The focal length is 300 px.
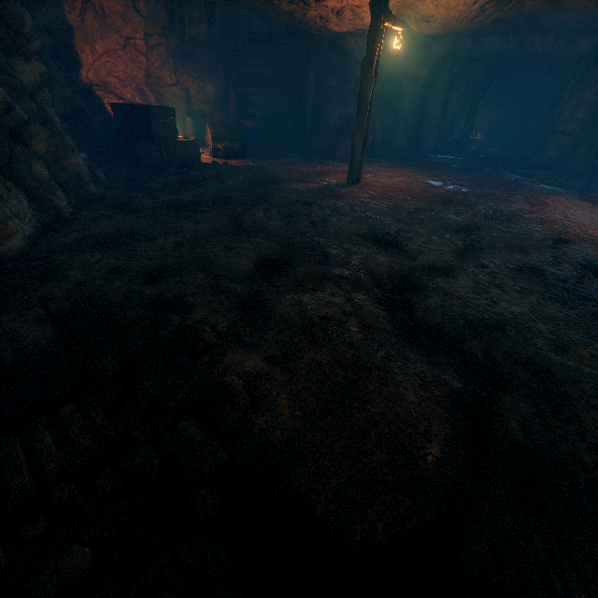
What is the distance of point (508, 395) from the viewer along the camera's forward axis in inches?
109

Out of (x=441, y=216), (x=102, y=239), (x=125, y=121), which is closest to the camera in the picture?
(x=102, y=239)

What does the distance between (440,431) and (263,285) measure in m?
2.61

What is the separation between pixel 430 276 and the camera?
15.1 ft

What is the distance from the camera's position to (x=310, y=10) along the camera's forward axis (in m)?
9.03

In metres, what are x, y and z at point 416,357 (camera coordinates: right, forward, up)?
(1.19, 3.03, -0.59)

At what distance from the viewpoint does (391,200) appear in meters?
8.23

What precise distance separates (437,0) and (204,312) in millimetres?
12198

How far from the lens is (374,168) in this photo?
12.1m

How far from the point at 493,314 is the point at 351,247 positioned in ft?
8.09

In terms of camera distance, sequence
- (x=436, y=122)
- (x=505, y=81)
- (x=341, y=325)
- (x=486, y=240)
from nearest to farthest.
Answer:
(x=341, y=325) < (x=486, y=240) < (x=436, y=122) < (x=505, y=81)

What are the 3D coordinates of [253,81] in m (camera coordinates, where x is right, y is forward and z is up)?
(-2.19, 14.46, 10.51)

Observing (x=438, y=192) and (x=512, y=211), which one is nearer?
(x=512, y=211)

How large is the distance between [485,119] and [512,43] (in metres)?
10.5

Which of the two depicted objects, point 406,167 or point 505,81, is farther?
point 505,81

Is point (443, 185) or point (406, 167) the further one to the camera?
point (406, 167)

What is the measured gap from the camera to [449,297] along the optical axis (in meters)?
4.02

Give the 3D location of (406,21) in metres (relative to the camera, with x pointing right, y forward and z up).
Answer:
(3.82, 10.58, 9.83)

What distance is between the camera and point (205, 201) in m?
7.22

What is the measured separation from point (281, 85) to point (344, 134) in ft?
13.2

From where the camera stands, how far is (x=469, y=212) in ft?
25.0

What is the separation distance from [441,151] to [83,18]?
17.0 metres

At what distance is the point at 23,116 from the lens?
561 centimetres
